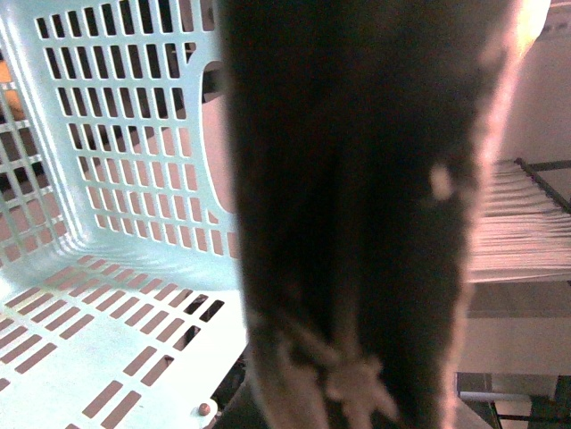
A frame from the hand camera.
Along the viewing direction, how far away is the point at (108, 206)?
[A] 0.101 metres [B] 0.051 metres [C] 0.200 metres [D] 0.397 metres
[C]
